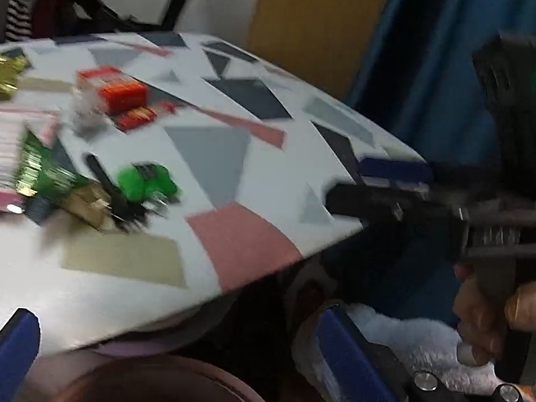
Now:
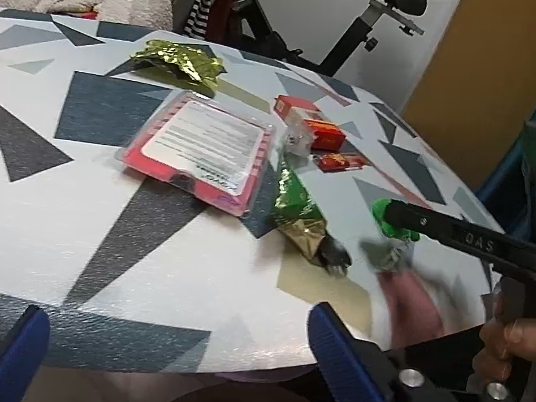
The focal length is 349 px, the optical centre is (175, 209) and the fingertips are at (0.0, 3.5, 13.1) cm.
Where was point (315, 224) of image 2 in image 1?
[87, 194]
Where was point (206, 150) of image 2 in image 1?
out of view
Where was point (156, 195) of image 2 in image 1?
out of view
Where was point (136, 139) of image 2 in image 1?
out of view
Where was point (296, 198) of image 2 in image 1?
[44, 179]
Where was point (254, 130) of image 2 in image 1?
[41, 119]
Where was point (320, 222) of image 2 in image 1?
[92, 190]
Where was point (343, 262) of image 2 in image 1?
[135, 219]
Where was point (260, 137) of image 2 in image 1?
[47, 123]
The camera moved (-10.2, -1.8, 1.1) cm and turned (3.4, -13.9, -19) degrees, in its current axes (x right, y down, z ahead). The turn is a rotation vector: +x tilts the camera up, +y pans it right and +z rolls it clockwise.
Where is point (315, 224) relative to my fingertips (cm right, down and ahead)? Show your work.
Same point in image 1: (87, 194)
Lens distortion: too large to triangulate
Estimated depth ~ 24.9 cm
Right of the camera ~ 10.6 cm
Down from the camera ~ 1.1 cm
Offset = (right, down, depth) - fingertips = (10.6, 1.1, 24.9) - (0.0, 3.5, 13.1) = (10.6, -2.4, 11.8) cm
Between the fingers? no
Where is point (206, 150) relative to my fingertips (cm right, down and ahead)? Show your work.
Same point in image 1: out of view, so can't triangulate
Estimated depth ~ 29.7 cm
Right of the camera = (x - centre x) * depth / focal length = (206 - 175) * 29.7 / 349 = 2.6 cm
Down from the camera = (y - centre y) * depth / focal length = (150 - 209) * 29.7 / 349 = -5.0 cm
Offset = (right, down, depth) - fingertips = (2.6, -5.0, 29.7) - (0.0, 3.5, 13.1) = (2.6, -8.5, 16.6) cm
Between the fingers? no
